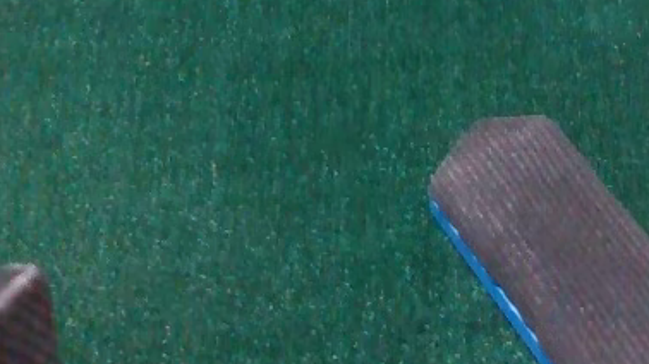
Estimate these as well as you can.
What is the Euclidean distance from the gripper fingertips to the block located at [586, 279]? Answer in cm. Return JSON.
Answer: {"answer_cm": 22.9}
